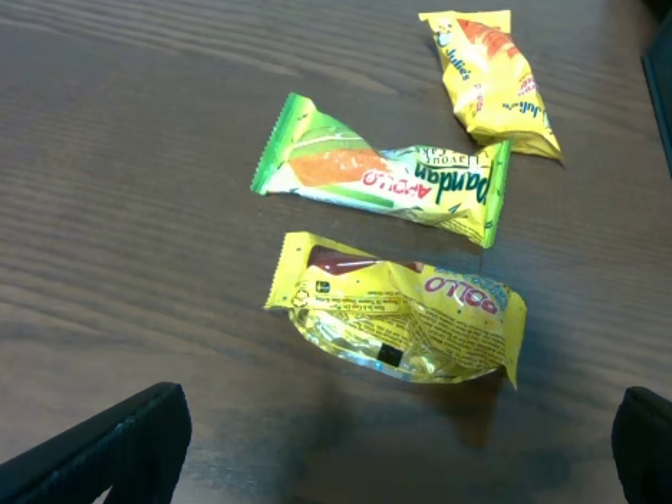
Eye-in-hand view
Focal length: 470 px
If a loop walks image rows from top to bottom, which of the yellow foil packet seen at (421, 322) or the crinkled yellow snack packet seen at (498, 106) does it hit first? the crinkled yellow snack packet
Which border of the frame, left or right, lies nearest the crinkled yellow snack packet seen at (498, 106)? right
